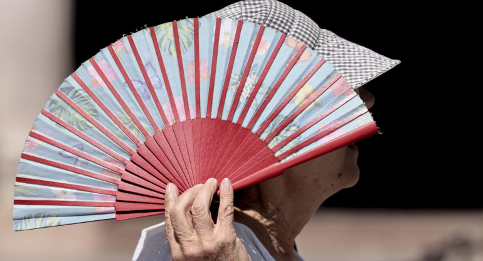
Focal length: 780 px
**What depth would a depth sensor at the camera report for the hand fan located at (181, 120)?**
Roughly 90.8 centimeters.

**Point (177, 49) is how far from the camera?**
Approximately 92.4 centimeters.

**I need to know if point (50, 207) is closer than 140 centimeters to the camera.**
Yep

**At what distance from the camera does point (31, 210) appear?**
Close to 91.7 centimeters.

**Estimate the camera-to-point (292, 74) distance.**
Somewhere near 91.3 centimeters.

